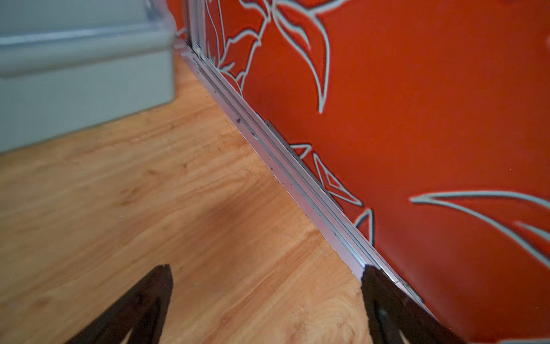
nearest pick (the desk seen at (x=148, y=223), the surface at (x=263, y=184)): desk seen at (x=148, y=223)
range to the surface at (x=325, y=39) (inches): 9.3
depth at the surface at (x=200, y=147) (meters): 0.293
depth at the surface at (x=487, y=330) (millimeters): 226
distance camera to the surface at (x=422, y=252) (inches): 9.8
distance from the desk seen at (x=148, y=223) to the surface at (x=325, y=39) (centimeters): 29.4
